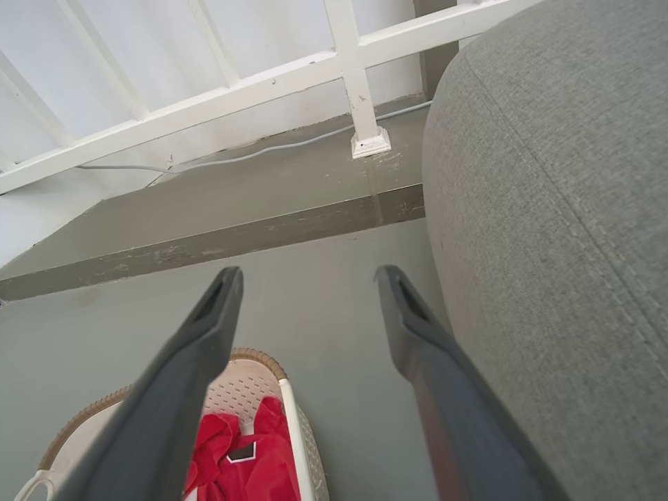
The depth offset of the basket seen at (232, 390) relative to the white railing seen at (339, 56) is -0.163 m.
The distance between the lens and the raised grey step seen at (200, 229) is 0.629 m.
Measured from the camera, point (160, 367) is 0.069 m away.
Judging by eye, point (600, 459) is 0.111 m from the camera.
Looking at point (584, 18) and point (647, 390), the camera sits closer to point (647, 390).
